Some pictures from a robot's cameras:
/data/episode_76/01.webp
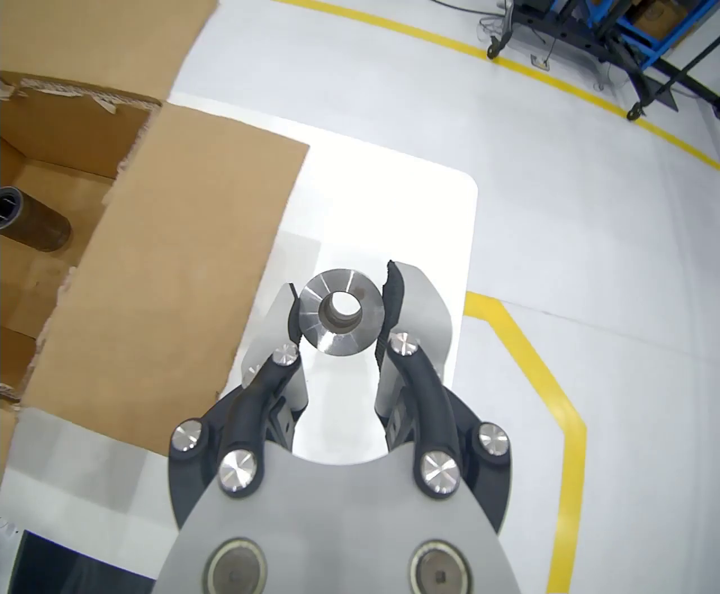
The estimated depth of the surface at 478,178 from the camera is 1.2 m.
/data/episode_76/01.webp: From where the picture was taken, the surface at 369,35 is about 1.4 m away.
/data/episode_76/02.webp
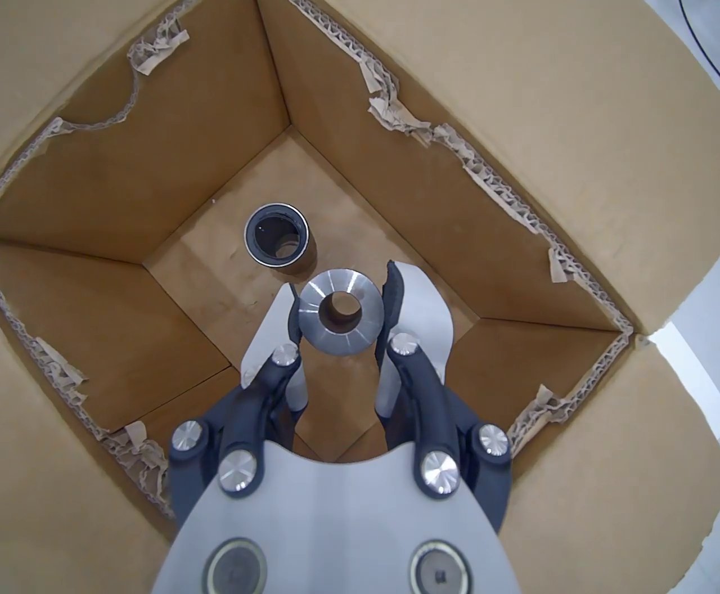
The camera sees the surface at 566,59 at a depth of 0.1 m.
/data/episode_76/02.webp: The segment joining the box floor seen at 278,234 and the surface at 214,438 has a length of 0.2 m.
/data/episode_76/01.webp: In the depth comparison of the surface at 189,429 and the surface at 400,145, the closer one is the surface at 189,429.
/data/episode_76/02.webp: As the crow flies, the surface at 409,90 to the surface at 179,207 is 0.2 m.
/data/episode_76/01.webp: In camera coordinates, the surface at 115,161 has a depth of 0.3 m.
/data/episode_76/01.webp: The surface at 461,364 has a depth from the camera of 0.9 m.
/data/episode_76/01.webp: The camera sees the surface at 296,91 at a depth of 1.2 m.
